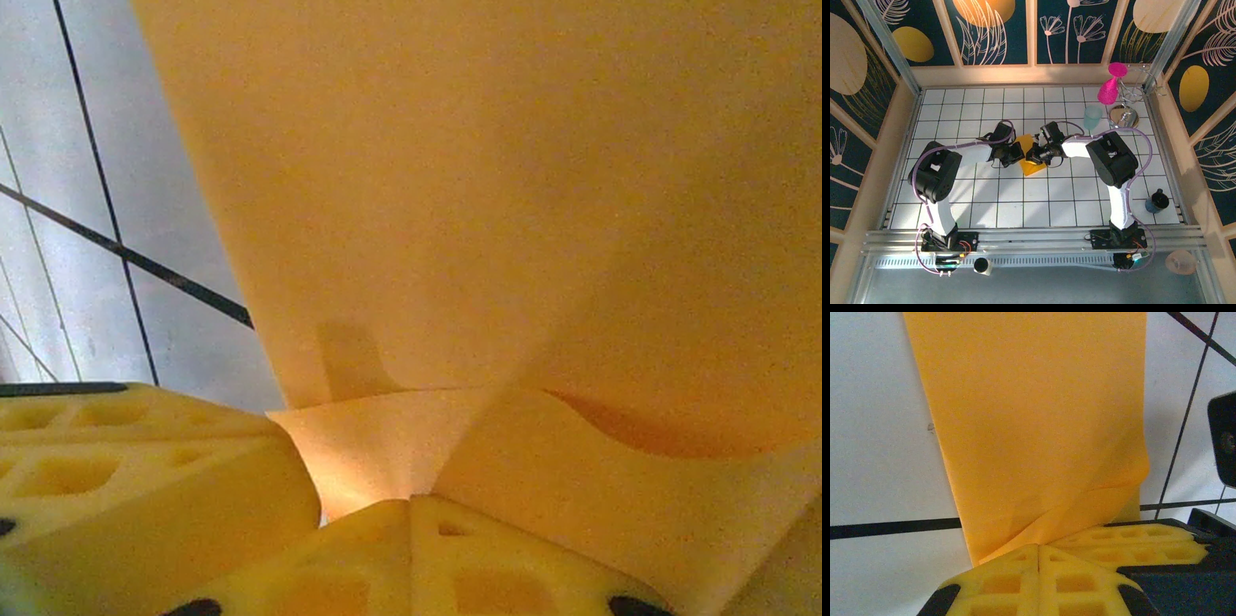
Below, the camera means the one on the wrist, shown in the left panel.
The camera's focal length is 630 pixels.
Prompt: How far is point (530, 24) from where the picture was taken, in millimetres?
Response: about 54 millimetres

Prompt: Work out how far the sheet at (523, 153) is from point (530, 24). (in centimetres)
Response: about 1.1 centimetres

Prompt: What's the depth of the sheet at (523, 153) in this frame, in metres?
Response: about 0.058 metres

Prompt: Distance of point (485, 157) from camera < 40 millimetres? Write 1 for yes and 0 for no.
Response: 0

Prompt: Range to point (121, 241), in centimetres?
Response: about 15.7 centimetres

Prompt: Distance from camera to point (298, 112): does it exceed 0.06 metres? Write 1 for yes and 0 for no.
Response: 1

